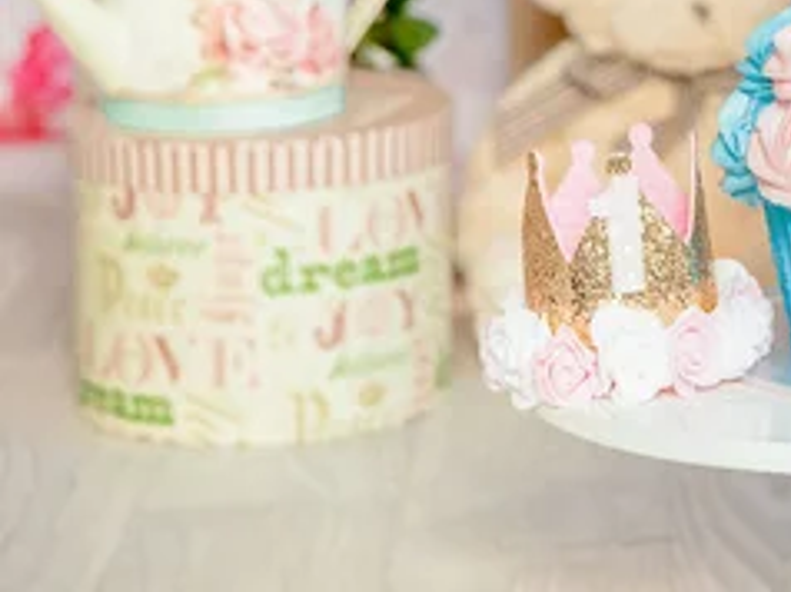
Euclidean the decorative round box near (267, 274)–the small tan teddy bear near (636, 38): 31 centimeters
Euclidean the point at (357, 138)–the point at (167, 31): 12 centimeters
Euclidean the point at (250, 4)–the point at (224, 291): 15 centimeters
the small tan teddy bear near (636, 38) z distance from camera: 249 centimeters
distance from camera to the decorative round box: 227 centimeters
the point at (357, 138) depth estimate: 229 centimeters
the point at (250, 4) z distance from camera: 228 centimeters
